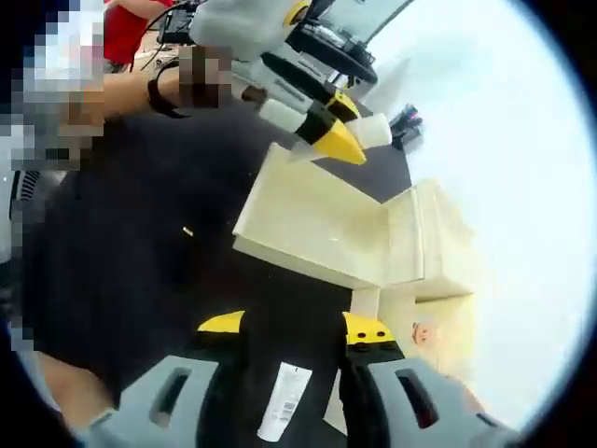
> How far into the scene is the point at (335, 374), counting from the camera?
Somewhere near 21.4 cm.
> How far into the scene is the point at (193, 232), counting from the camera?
Somewhere near 20.3 cm.
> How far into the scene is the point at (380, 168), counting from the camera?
Somewhere near 44.1 cm.
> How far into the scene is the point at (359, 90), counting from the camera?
Somewhere near 109.2 cm.
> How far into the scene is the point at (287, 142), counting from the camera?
Somewhere near 32.1 cm.
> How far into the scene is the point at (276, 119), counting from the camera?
Somewhere near 12.8 cm.
